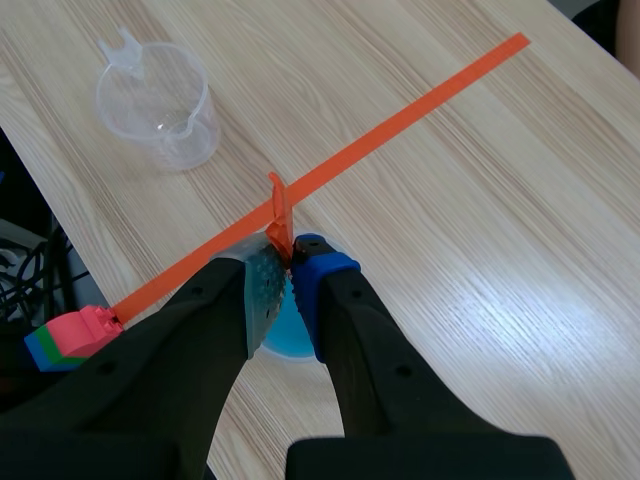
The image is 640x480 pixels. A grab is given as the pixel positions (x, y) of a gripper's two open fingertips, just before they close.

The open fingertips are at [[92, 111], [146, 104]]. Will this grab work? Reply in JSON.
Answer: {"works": true}

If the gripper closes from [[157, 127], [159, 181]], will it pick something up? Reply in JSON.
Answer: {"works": true}

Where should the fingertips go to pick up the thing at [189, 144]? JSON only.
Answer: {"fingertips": [[86, 122], [150, 117]]}

